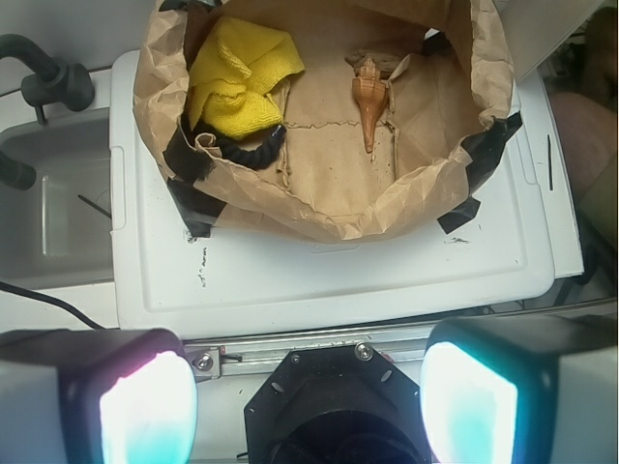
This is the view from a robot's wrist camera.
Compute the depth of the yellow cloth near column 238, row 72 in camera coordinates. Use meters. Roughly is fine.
It's about 0.26 m away.

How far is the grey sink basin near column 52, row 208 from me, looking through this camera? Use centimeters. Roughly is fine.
It's roughly 40 cm from the lens.

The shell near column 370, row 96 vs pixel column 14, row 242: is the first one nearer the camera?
yes

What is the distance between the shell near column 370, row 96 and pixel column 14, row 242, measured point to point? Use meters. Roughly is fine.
My estimate is 0.45 m.

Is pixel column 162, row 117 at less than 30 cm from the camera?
yes

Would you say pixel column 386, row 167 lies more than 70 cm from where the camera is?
no

